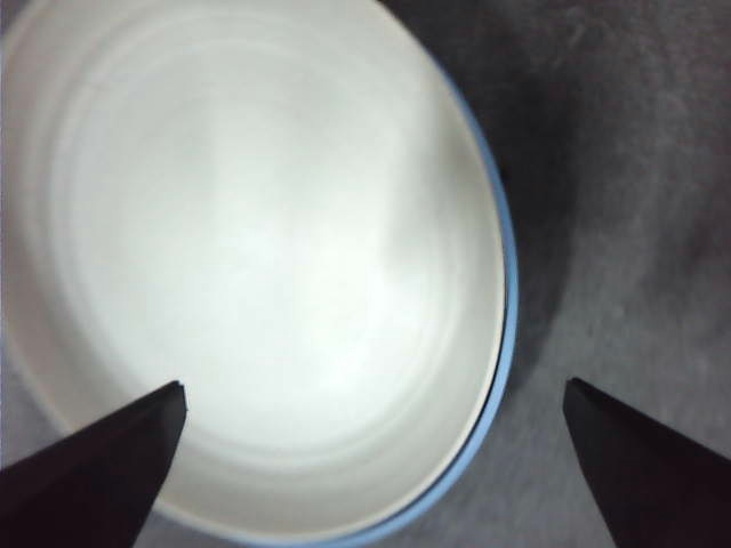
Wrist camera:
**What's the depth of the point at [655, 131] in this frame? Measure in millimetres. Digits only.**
147

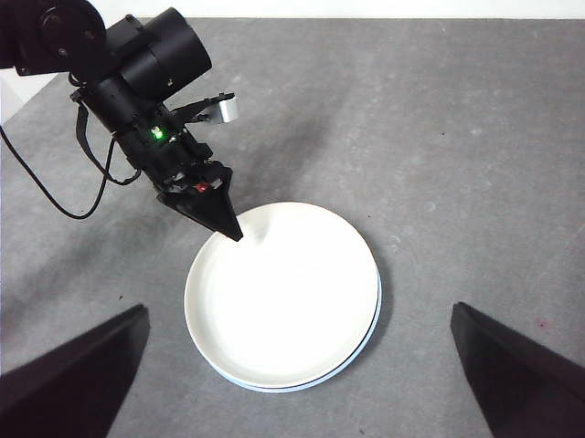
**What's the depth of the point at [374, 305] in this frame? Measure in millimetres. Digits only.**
406

